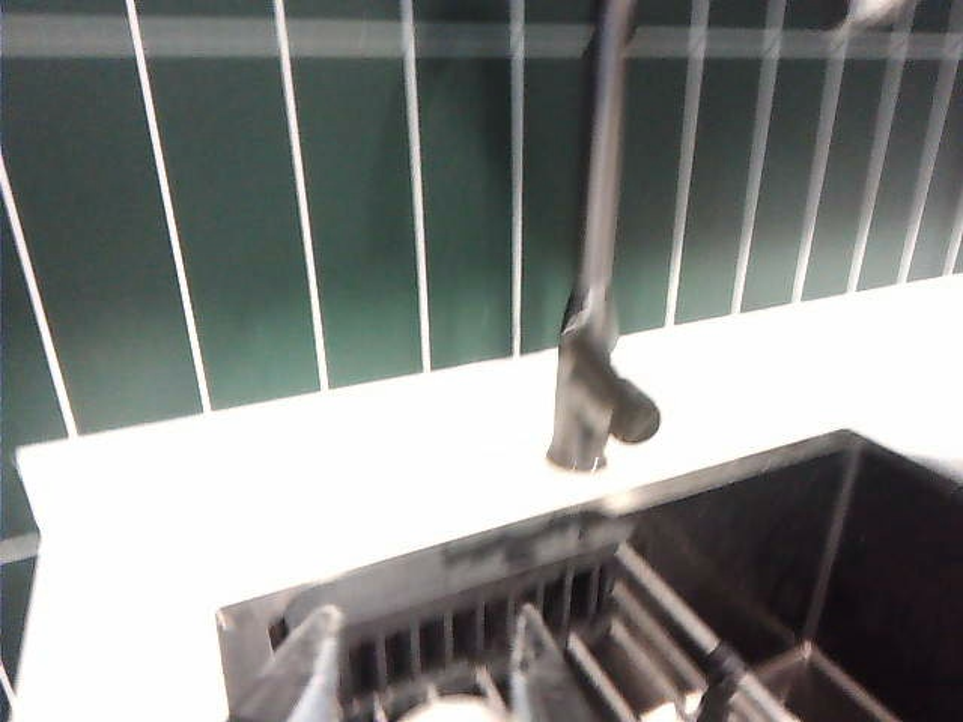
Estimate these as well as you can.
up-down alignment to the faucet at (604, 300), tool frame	10.4 cm down
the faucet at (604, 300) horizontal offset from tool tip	7.9 cm right
